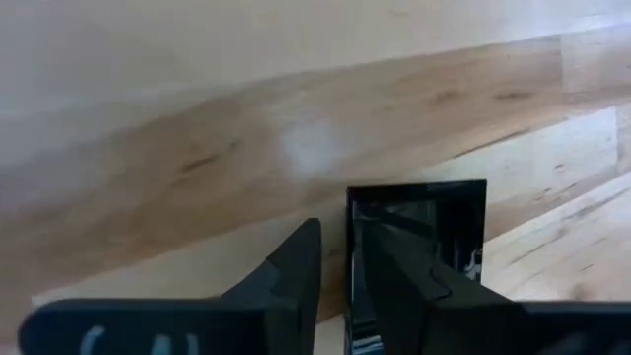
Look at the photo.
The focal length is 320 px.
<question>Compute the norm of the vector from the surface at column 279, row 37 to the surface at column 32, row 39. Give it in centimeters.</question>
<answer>6.3 cm</answer>
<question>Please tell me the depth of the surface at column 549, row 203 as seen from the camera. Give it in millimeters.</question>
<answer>171 mm</answer>
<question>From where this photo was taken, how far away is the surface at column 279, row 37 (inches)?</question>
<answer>4.0 in</answer>
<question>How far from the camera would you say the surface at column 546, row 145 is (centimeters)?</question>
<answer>16.4 cm</answer>
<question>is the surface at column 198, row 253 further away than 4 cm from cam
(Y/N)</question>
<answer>Y</answer>
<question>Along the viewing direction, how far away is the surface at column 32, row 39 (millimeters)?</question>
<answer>76 mm</answer>
